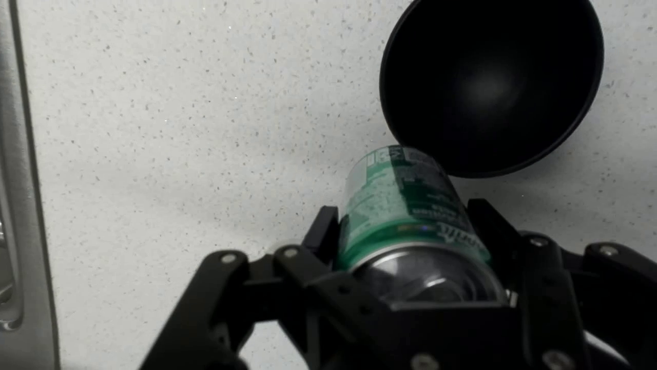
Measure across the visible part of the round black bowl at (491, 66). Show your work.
Actual size ~ 12.4 cm
Edge pixels: (380, 88), (597, 88)
Apparent size = 597 - 380 = 217 px
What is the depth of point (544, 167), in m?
0.29
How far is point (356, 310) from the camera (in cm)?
8.3
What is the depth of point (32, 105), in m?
0.33
